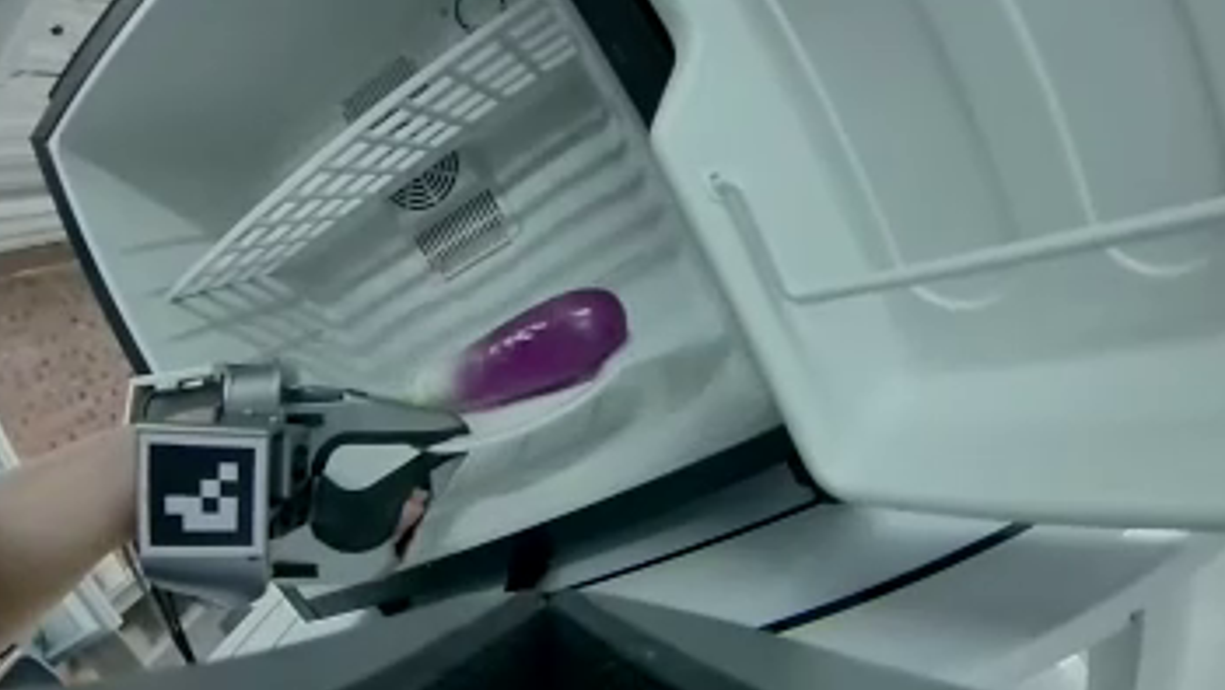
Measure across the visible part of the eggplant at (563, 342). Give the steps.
True size ≈ 12.2 cm
Edges: (450, 398), (626, 311)
Apparent size = √((626 - 450)² + (398 - 311)²) = 196 px
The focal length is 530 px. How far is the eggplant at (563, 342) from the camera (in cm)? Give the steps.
Distance = focal length × true size / apparent size = 530 × 12.2 / 196 = 33.0 cm
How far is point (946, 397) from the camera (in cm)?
14.9
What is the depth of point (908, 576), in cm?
18.3
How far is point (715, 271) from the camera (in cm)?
14.6
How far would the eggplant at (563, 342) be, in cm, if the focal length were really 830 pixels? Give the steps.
Distance = focal length × true size / apparent size = 830 × 12.2 / 196 = 51.7 cm
